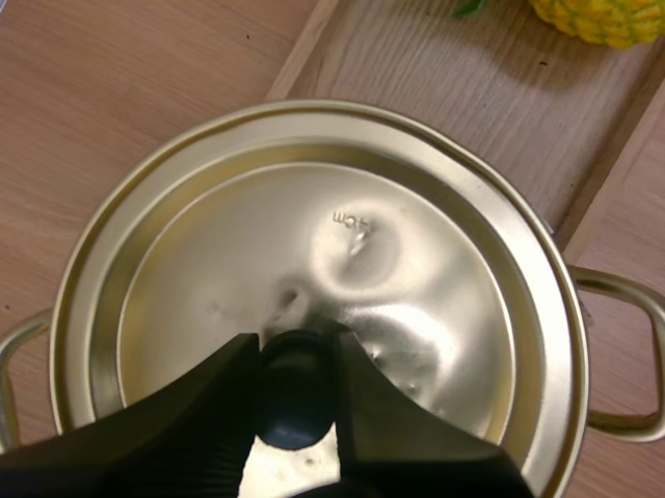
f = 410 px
- What's the camera's distance to the black round knob at pixel (295, 414)? Tell me briefly.
- Close to 10.9 centimeters.
- Compute the depth of the lid at pixel (417, 269) in camera coordinates. Tell me briefly.
- Close to 13.3 centimeters.
- quick check: point (575, 340) or point (45, 276) closer to cam? Answer in a sentence.
- That's point (575, 340).
- Find the distance between point (404, 372) and the camera. Answer in a sentence.
- It's about 13.5 centimeters away.
- what is distance of point (356, 160) to the camera
Answer in a sentence.
- I'd say 13.0 centimeters.
- Depth check: which is nearer the camera, point (234, 32) or point (505, 238)? Answer in a sentence.
- It looks like point (505, 238) is nearer.
